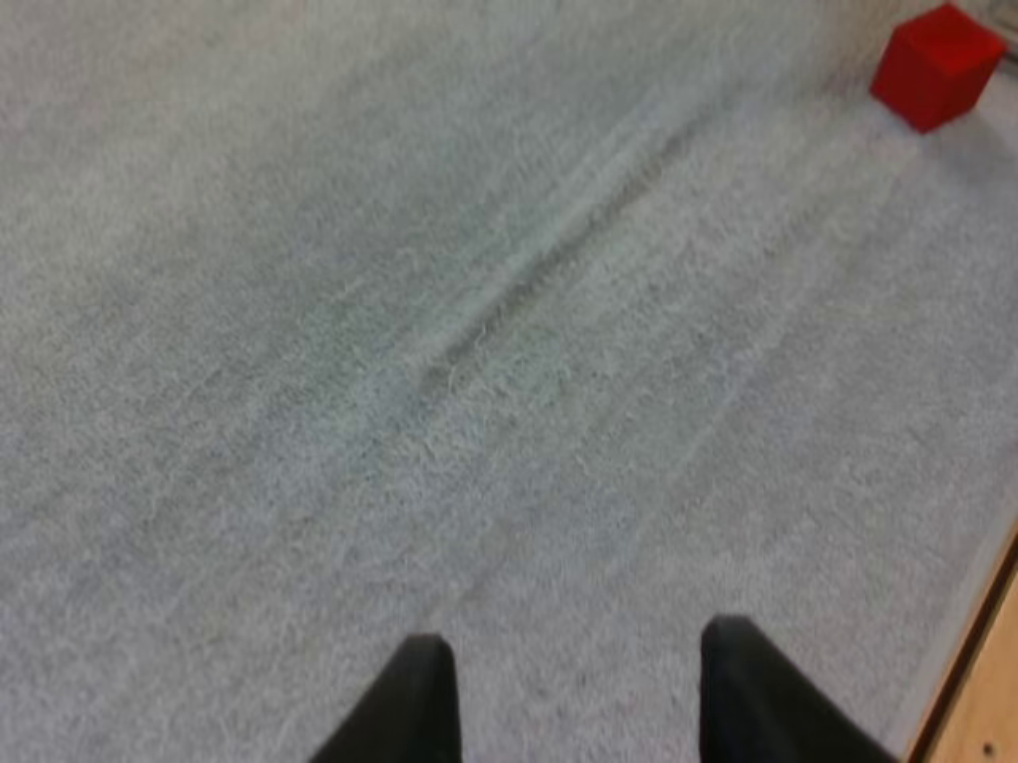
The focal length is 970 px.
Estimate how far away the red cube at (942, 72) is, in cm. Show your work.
Real size ~ 5.0 cm
Edge pixels: (891, 36), (978, 98)
Size in the image = sqrt((978 - 891)**2 + (98 - 36)**2) = 107 px
Distance = focal length * real size / size in the image = 970 * 5.0 / 107 = 45.3 cm
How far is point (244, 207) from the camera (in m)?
0.41
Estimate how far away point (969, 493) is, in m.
0.36
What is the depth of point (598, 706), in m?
0.31
